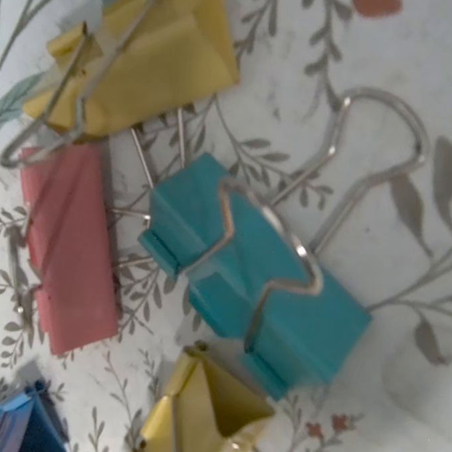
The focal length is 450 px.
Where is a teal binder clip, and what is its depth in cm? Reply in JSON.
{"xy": [218, 235], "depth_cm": 9.4}
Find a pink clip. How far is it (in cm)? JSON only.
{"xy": [62, 184], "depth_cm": 11.7}
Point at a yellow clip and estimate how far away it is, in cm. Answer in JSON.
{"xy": [174, 65], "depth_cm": 9.8}
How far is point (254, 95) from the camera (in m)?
0.105
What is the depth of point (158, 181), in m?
0.121
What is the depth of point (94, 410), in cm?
14.3
